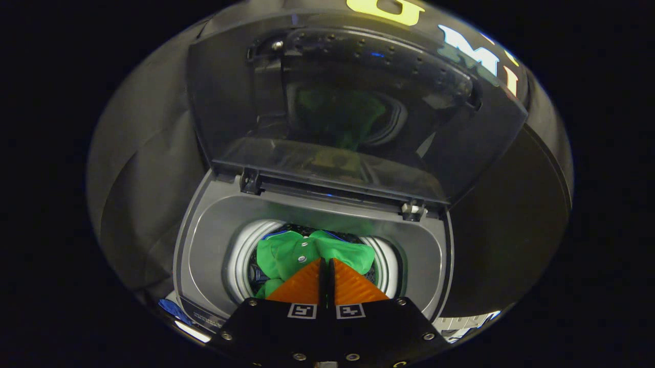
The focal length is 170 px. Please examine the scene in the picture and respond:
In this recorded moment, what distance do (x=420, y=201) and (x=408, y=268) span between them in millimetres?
109

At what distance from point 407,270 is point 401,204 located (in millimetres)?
108

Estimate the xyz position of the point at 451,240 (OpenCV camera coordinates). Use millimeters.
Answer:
(145, 70, 157)

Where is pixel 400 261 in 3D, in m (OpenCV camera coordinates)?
(0.099, 0.117, 0.206)

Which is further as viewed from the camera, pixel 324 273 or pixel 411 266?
pixel 411 266

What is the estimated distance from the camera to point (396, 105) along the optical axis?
0.112 meters

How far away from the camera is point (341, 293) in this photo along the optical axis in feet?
0.282

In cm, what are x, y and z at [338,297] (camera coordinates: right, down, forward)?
(0.4, 7.3, 8.1)

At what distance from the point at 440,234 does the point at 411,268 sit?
66 millimetres

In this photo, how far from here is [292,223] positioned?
0.213 metres

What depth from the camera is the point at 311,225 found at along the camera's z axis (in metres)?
0.210

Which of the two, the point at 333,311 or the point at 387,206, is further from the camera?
the point at 387,206

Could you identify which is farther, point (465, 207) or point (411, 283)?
point (465, 207)

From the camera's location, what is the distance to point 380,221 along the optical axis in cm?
17.4

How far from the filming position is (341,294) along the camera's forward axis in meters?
0.085

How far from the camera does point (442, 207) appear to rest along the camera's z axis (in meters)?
0.180

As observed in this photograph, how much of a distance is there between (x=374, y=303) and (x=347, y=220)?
0.392 feet

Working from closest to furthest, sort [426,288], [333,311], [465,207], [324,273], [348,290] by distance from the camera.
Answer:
[333,311] < [348,290] < [324,273] < [426,288] < [465,207]

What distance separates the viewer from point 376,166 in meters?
0.166

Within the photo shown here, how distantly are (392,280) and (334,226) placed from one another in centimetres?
12.2

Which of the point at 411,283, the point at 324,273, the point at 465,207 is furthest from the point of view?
the point at 465,207

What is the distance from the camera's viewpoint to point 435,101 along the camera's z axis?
99 mm

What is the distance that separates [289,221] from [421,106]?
20.7 centimetres
